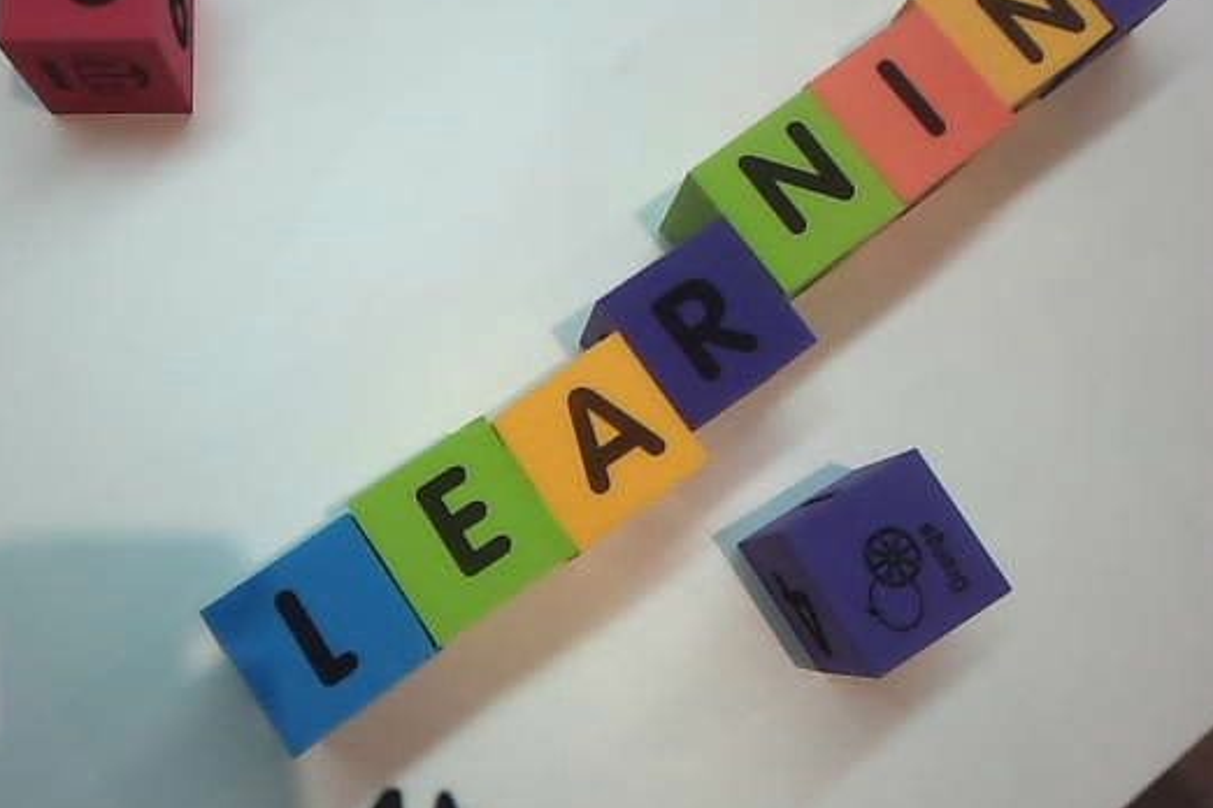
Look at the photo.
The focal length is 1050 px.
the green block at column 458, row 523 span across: 4.8 cm
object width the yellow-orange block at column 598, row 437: 4.7 cm
